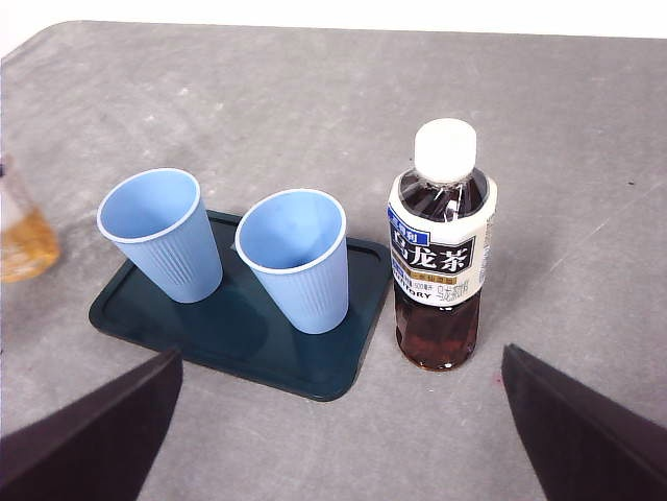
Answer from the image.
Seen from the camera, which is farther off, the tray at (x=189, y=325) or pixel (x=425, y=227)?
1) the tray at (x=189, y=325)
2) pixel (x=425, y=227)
1
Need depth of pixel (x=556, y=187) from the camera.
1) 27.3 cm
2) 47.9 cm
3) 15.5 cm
2
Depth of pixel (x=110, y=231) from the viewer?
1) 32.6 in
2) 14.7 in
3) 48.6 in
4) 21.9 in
2
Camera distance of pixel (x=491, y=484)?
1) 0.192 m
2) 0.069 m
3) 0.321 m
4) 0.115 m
3
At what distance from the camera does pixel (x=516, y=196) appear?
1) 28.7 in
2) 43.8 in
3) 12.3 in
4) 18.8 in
4
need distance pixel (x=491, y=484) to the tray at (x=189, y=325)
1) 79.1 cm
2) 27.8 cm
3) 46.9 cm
2
